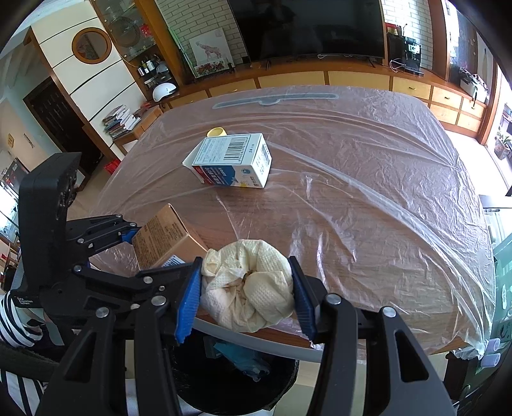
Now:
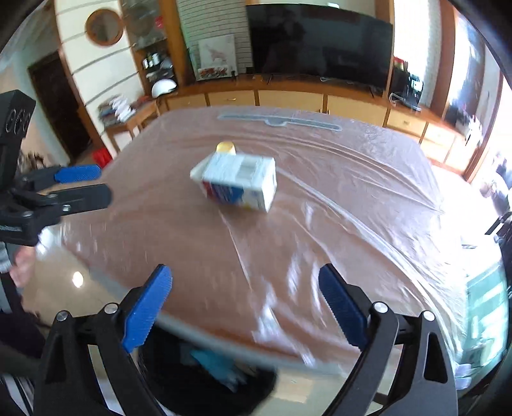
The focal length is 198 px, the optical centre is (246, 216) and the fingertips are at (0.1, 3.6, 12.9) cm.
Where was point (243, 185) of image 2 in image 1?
[231, 163]
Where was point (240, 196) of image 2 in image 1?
[233, 175]
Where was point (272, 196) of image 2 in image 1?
[267, 171]
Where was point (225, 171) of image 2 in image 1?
[214, 153]
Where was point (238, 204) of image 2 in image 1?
[233, 184]
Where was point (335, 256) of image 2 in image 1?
[341, 227]
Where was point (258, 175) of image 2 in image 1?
[246, 151]
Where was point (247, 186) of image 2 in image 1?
[236, 163]
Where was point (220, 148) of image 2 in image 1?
[211, 134]
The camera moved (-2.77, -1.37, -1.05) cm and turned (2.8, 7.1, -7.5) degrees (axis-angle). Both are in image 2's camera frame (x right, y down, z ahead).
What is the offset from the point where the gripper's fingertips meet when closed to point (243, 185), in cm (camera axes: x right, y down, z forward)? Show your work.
In image 1: (231, 163)
Lens distortion: small
With the camera's turn undone = (231, 163) rotated by (-2.8, -7.1, 7.5) degrees = (213, 169)
Disparity in x = 213 - 243 = -30 px
Pixels from centre = 213 - 246 = -33 px
Depth = (focal length · move right - pixels from centre · move ahead) / disparity = (198 · (-2.77) - (-33) · (-1.05)) / (-30) = (-548.46 - 34.65) / (-30) = -583.11 / (-30) = 19.4 cm
Right of the camera = (x - centre x) · depth / focal length = (243 - 246) · 19.4 / 198 = -0.3 cm
Down from the camera = (y - centre y) · depth / focal length = (185 - 216) · 19.4 / 198 = -3.0 cm
From the fingertips = (right, down, depth) - fingertips = (-0.3, -3.0, 19.4) - (0.1, 3.6, 12.9) = (-0.4, -6.6, 6.5) cm
Would closing now pinch that exact spot? no
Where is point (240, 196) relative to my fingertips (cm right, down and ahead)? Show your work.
In image 1: (233, 175)
Lens distortion: small
With the camera's turn undone = (233, 175) rotated by (-2.8, -7.1, 7.5) degrees = (213, 182)
Disparity in x = 213 - 240 = -27 px
Pixels from centre = 213 - 246 = -33 px
Depth = (focal length · move right - pixels from centre · move ahead) / disparity = (198 · (-2.77) - (-33) · (-1.05)) / (-27) = (-548.46 - 34.65) / (-27) = -583.11 / (-27) = 21.6 cm
Right of the camera = (x - centre x) · depth / focal length = (240 - 246) · 21.6 / 198 = -0.7 cm
Down from the camera = (y - centre y) · depth / focal length = (196 - 216) · 21.6 / 198 = -2.2 cm
From the fingertips = (right, down, depth) - fingertips = (-0.7, -2.2, 21.6) - (0.1, 3.6, 12.9) = (-0.8, -5.8, 8.7) cm
Would closing now pinch that exact spot? no
